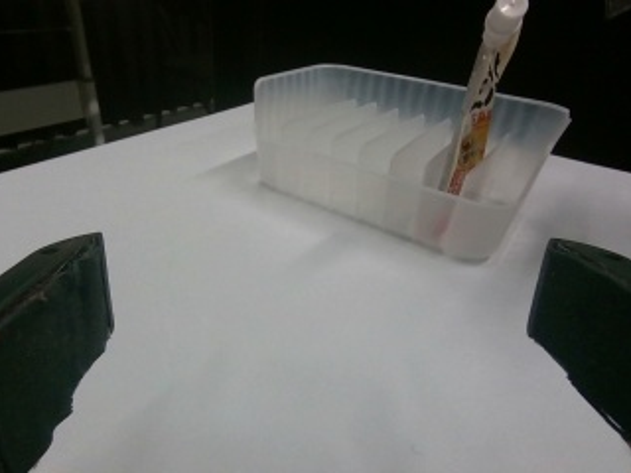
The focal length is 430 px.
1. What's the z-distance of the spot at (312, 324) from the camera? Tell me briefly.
The spot at (312, 324) sits 25.2 centimeters from the camera.
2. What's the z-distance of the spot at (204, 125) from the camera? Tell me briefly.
The spot at (204, 125) sits 53.8 centimeters from the camera.
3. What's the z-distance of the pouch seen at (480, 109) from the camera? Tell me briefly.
The pouch seen at (480, 109) sits 30.3 centimeters from the camera.
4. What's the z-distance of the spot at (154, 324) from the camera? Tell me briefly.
The spot at (154, 324) sits 23.9 centimeters from the camera.
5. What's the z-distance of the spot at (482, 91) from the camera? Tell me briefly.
The spot at (482, 91) sits 29.5 centimeters from the camera.
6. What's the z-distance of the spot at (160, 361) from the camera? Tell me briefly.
The spot at (160, 361) sits 21.7 centimeters from the camera.
